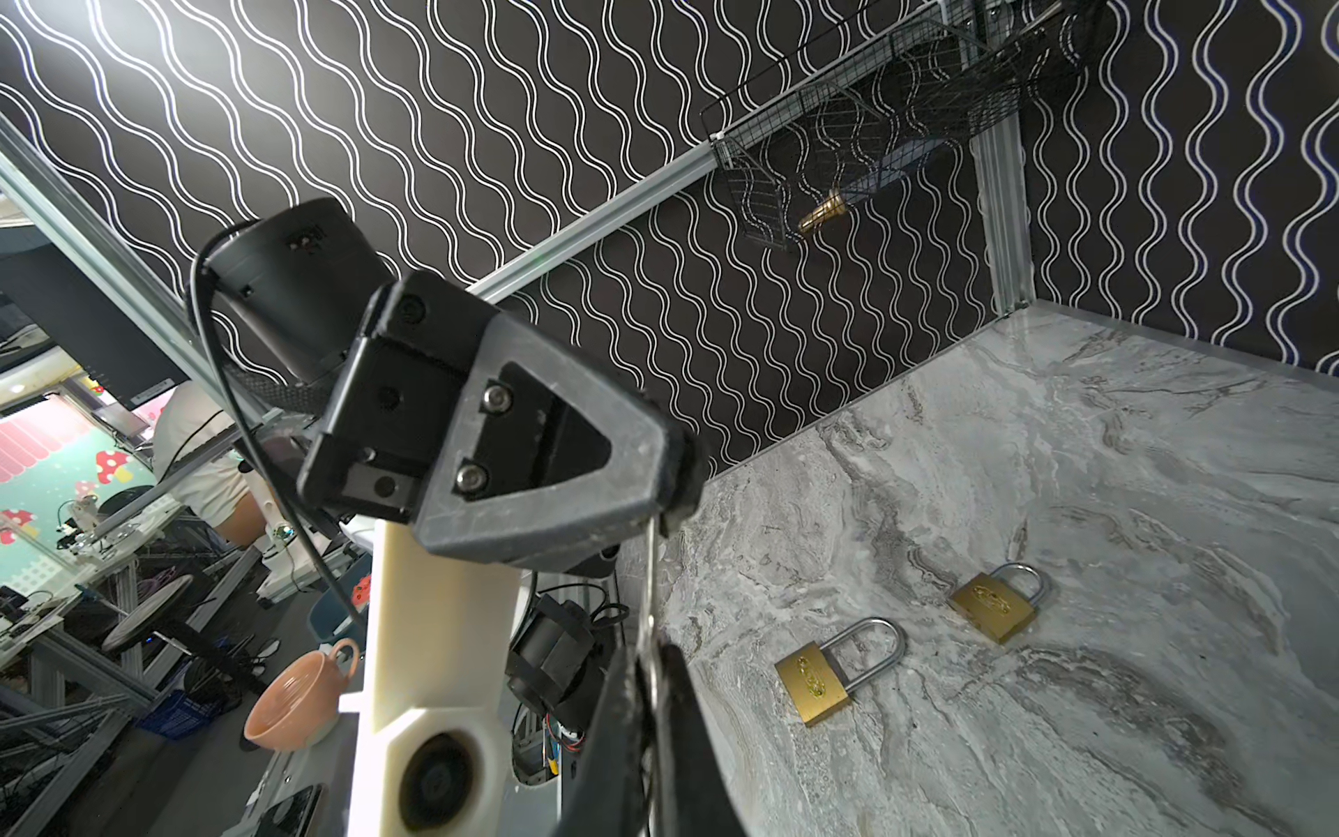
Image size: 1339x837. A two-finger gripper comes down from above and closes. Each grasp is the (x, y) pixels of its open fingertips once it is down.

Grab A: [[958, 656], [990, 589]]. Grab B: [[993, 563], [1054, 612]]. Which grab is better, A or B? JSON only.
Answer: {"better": "B", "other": "finger_hits_object"}

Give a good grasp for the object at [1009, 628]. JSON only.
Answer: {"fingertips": [[971, 571], [1047, 629]]}

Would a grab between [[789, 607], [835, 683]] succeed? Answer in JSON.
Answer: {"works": false, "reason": "finger_hits_object"}

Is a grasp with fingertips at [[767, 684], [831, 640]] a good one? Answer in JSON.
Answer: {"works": true}

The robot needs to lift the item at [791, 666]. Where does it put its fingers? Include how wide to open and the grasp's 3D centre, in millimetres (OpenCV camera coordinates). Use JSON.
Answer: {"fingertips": [[813, 630], [870, 715]], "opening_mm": 86, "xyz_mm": [178, 225, 428]}

